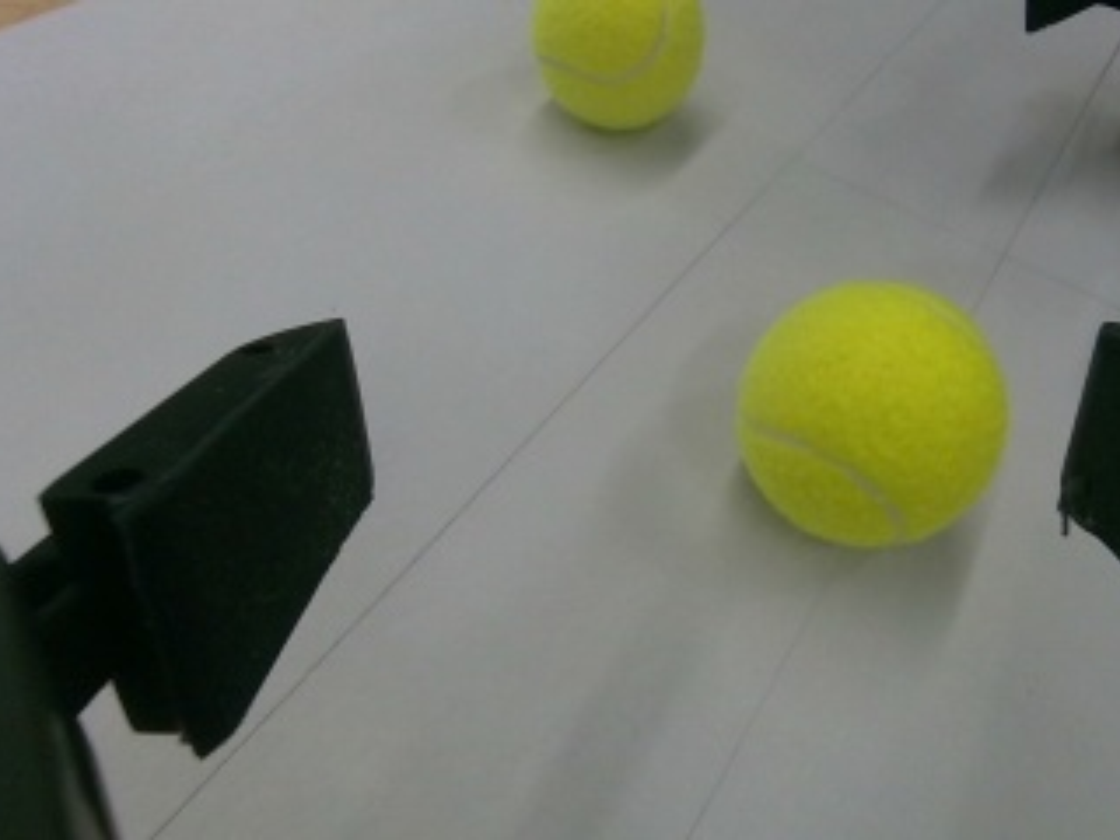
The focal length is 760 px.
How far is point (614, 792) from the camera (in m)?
0.166
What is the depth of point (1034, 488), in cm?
22.8
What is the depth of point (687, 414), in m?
0.230
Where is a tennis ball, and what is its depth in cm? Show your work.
Position in the image: (873, 411)
Edges: (740, 413), (1006, 413)
Apparent size = 1006 - 740 = 266 px
Physical size ≈ 6.2 cm
Depth = focal length * physical size / apparent size = 760 * 6.2 / 266 = 17.7 cm
